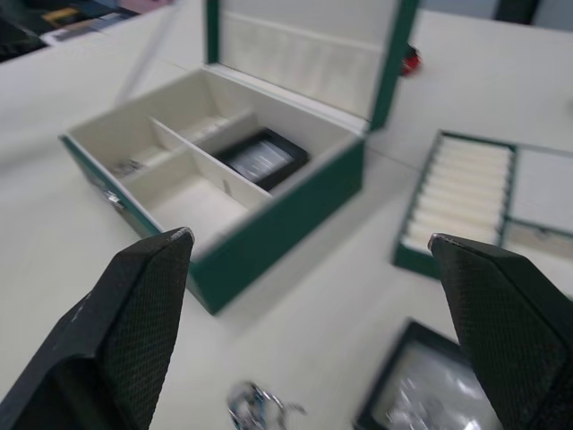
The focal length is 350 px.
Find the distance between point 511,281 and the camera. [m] roughly 0.069 meters
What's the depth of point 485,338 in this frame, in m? roughly 0.076 meters
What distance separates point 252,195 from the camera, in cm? roughly 27.9 centimeters
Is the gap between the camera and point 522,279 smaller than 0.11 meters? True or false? true
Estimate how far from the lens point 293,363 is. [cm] roughly 20.9 centimeters
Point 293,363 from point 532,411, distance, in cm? roughly 16.0 centimeters
